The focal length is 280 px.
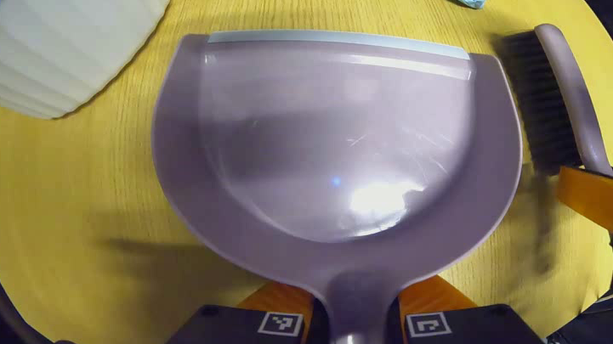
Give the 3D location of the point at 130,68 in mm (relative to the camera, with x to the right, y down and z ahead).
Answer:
(-161, -98, 188)

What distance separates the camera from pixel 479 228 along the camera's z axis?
11.8 centimetres

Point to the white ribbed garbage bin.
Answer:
(74, 27)

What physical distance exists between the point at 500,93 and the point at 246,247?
182mm

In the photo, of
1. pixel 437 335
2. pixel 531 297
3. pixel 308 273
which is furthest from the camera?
pixel 531 297

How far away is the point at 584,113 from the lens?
0.130m

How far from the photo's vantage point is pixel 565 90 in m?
0.141

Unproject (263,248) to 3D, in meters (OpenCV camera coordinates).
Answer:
(-0.023, 0.044, 0.132)

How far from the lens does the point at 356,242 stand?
0.483 ft

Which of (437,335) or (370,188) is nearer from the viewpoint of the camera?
(437,335)

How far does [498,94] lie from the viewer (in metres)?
0.136

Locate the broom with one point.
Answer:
(559, 95)

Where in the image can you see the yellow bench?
(65, 188)

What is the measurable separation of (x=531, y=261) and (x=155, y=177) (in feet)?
1.076

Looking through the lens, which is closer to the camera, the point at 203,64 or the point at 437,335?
the point at 437,335

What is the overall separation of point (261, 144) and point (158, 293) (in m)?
0.155

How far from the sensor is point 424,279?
10.6 cm

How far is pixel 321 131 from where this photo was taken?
0.532 ft

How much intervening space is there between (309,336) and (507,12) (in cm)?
38.8

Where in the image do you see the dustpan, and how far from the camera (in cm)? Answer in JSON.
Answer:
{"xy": [337, 138], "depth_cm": 16.2}

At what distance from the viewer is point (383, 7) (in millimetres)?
196
